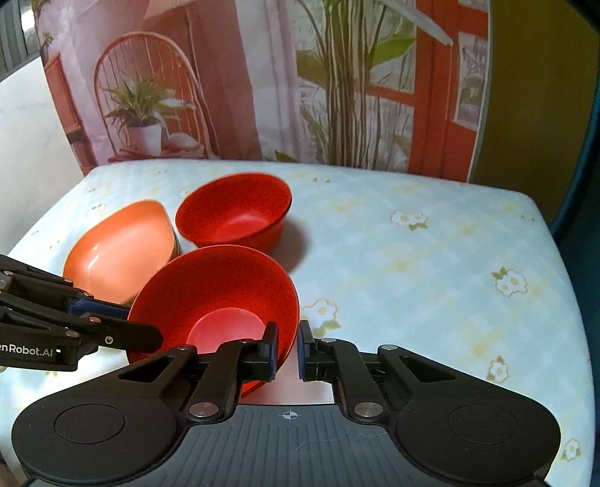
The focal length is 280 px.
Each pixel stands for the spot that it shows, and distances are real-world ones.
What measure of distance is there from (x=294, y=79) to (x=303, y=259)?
326 millimetres

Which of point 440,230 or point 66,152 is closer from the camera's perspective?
point 440,230

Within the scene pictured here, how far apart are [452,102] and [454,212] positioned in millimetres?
178

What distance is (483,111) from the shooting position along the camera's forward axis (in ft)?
0.977

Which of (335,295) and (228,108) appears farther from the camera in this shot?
(228,108)

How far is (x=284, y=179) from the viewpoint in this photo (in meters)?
0.403

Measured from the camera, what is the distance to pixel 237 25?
13.57 inches

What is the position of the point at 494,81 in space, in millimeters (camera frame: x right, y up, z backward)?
(297, 260, -256)

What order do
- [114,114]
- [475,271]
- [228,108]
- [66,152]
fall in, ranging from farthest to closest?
[66,152] > [114,114] > [228,108] > [475,271]

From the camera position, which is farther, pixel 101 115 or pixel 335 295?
pixel 101 115

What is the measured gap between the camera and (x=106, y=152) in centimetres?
72.3

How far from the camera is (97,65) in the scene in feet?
1.557

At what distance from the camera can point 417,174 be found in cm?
41.8

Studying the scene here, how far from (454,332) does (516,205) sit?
27.1cm

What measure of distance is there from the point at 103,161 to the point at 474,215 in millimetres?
1017

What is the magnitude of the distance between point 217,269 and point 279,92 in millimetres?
382

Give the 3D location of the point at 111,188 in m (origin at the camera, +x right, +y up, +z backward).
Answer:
(-0.365, 0.152, -0.481)

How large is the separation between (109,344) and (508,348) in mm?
295

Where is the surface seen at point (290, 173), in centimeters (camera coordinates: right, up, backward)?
(0.2, 13.6, -41.6)

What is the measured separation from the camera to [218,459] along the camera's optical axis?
0.041 meters

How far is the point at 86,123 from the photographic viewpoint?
0.650 m

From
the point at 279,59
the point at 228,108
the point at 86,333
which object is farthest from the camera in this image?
the point at 228,108

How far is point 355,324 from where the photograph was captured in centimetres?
22.1
